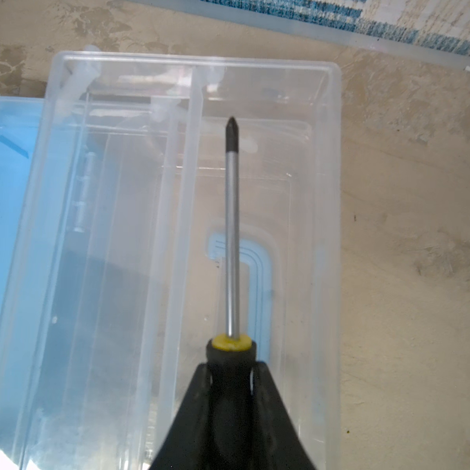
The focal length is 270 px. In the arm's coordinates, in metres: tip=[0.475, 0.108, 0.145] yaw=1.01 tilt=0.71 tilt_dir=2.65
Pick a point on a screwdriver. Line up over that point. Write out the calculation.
Screwdriver: at (231, 428)
Going straight down, the gripper lands at: (228, 383)
Gap right in the picture ≈ 0.001 m
Gap up in the picture ≈ -0.006 m
Picture right, in the arm's axes = (cos(yaw), sin(yaw)) = (cos(1.01), sin(1.01)) = (0.532, 0.847)
Picture up, in the arm's axes = (-sin(yaw), cos(yaw)) = (-0.847, 0.532)
Move = gap right × picture right + gap up × picture up = 0.001 × (0.532, 0.847) + (-0.006) × (-0.847, 0.532) = (0.006, -0.002) m
Target = tip + move = (0.475, 0.108) + (0.006, -0.002) = (0.481, 0.106) m
Length of the move = √(0.006² + (-0.002)²) = 0.006 m
Already lined up (within 0.02 m)? 0.006 < 0.02, so yes
